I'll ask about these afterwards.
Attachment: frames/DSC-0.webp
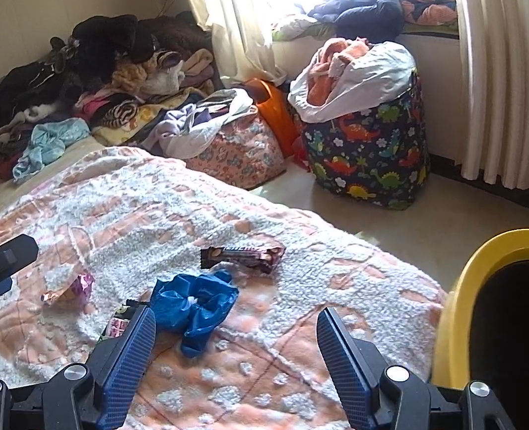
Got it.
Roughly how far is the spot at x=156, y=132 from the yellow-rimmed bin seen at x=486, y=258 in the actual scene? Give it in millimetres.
That's roughly 1411 millimetres.
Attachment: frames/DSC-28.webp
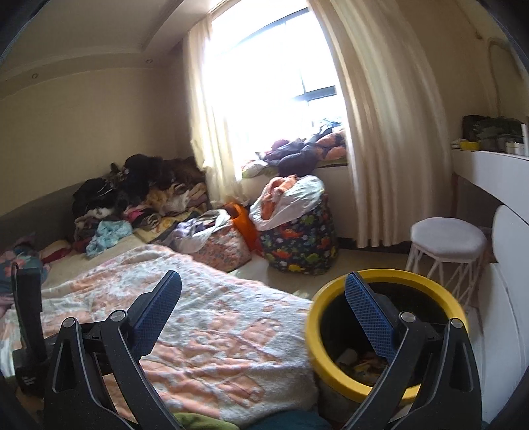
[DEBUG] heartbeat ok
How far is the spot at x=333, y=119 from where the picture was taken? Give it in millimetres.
Around 1406 millimetres.
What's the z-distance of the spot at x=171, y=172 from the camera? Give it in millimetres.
Estimated at 1707 millimetres.
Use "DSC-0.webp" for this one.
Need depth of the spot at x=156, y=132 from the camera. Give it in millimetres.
1348 millimetres.
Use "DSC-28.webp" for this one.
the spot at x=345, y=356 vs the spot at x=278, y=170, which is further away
The spot at x=278, y=170 lies farther out.
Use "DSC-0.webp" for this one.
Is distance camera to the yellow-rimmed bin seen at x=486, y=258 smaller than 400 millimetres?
yep
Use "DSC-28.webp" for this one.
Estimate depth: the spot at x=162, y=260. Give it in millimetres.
Close to 656 millimetres.
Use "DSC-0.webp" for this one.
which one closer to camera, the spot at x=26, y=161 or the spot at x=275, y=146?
The spot at x=26, y=161 is in front.
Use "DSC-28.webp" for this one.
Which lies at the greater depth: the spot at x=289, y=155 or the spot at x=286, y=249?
The spot at x=289, y=155 is further away.
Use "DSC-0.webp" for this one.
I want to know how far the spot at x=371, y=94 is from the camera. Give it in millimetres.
Looks like 878 millimetres.
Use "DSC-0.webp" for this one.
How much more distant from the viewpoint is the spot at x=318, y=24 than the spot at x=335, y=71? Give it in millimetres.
Something like 364 millimetres.
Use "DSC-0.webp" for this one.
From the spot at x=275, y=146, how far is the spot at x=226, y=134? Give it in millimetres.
Around 292 millimetres.
